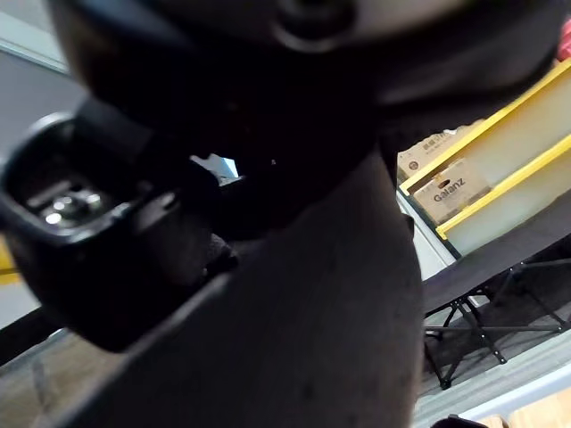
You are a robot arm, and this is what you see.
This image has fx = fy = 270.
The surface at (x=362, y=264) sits 3 in from the camera.
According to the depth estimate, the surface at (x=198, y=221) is 3 in from the camera.
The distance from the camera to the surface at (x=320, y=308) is 3 in.
